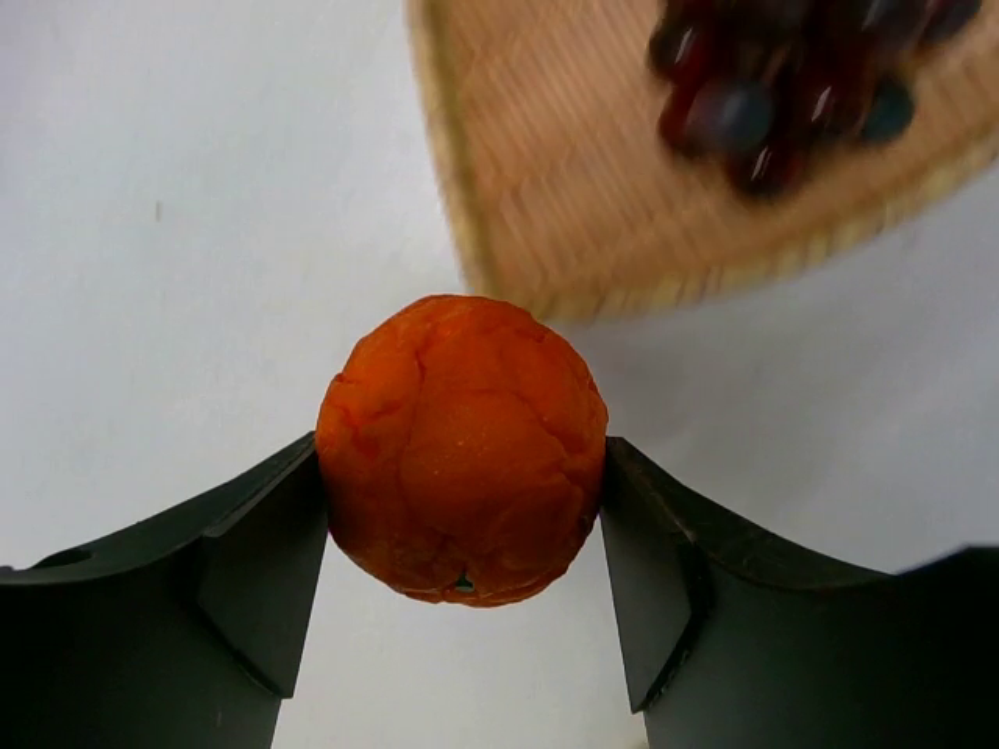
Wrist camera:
**In image coordinates, must the fruit bowl seen at (578, 217) move up or down to reach the orange seen at (462, 417)?
(1) down (2) up**
(1) down

**Fingers open to 100 millimetres. Is the orange seen at (462, 417) too wide for them?
(1) Yes (2) No**
(2) No

**Is the fruit bowl seen at (578, 217) a place that the orange seen at (462, 417) reaches by moving closer to the camera or farther from the camera?
(1) closer (2) farther**
(2) farther

